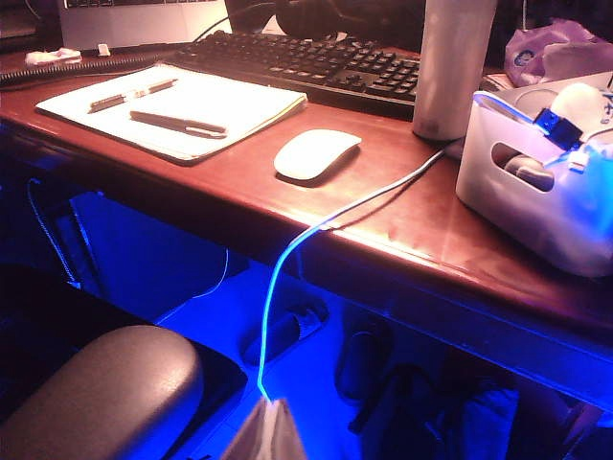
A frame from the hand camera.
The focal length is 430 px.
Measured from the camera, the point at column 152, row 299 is 121.1 cm away.
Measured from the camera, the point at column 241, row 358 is 115.8 cm away.
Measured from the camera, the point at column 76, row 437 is 26.0 cm away.
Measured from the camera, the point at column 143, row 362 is 30.7 cm away.
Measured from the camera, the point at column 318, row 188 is 41.1 cm away.
